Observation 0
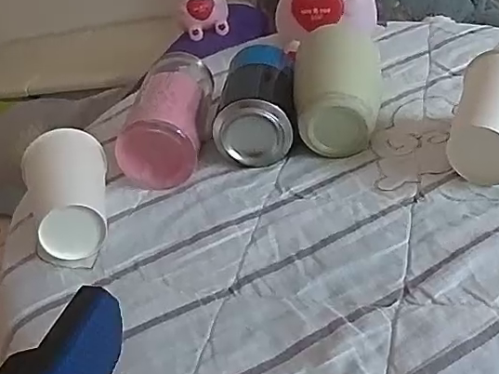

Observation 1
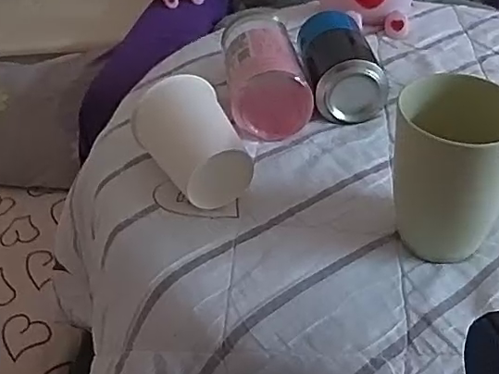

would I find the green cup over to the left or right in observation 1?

right

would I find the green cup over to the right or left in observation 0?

right

